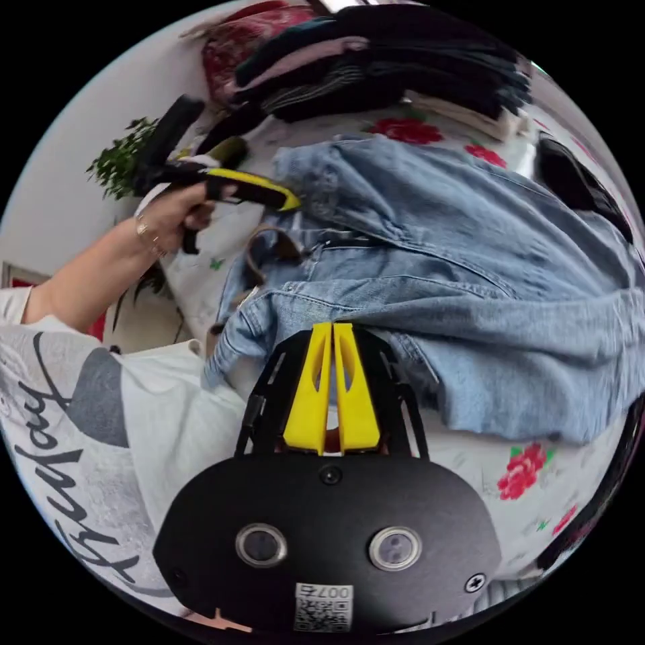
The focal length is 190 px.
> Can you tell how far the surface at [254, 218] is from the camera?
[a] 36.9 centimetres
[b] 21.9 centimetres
b
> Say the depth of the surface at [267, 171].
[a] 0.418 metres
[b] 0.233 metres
b
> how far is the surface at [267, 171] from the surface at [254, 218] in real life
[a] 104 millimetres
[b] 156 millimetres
a
